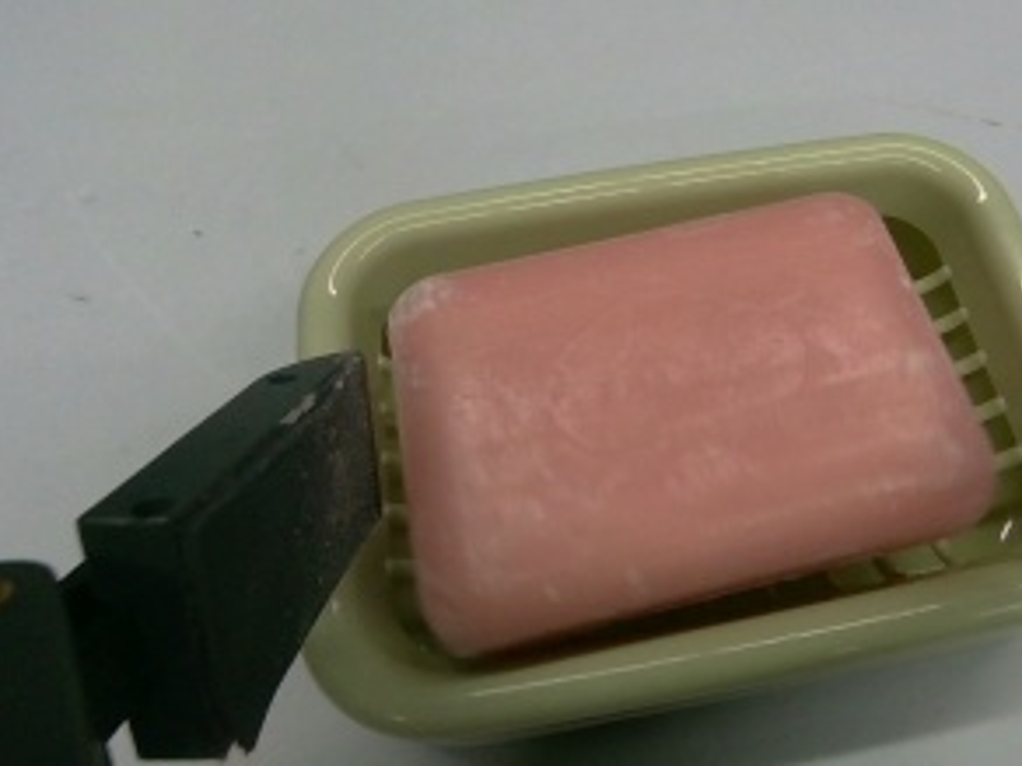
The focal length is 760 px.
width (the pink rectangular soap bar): 0.051 m
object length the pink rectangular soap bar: 0.075 m
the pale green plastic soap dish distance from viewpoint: 0.125 m
